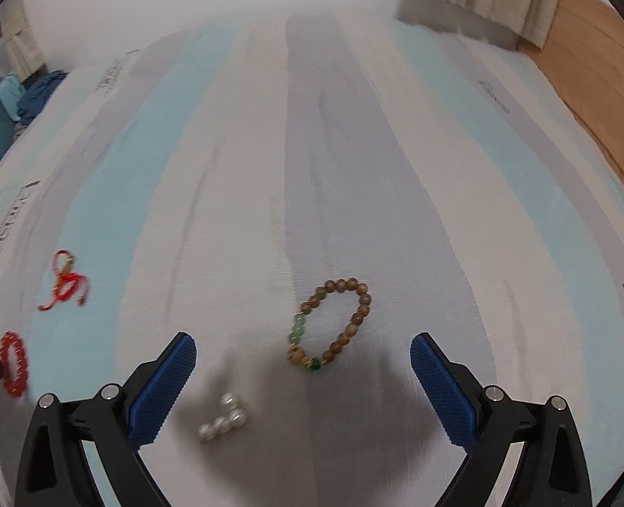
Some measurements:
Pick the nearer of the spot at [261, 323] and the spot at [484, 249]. The spot at [261, 323]
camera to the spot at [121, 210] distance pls 23.7 centimeters
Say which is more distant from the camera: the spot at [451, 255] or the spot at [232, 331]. The spot at [451, 255]
